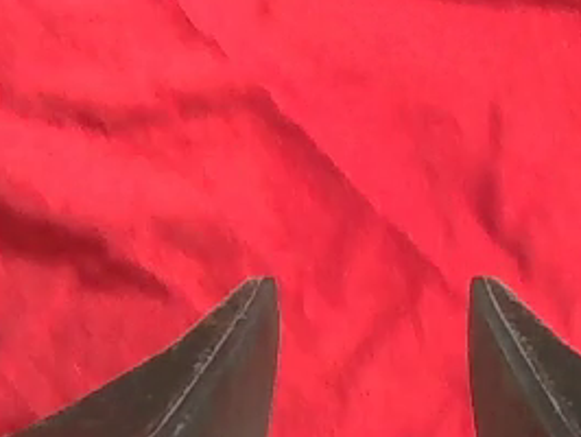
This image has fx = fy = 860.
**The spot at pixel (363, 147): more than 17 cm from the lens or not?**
Yes

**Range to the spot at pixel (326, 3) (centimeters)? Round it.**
Around 30 cm.

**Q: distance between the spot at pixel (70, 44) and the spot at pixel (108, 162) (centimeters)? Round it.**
roughly 5 cm

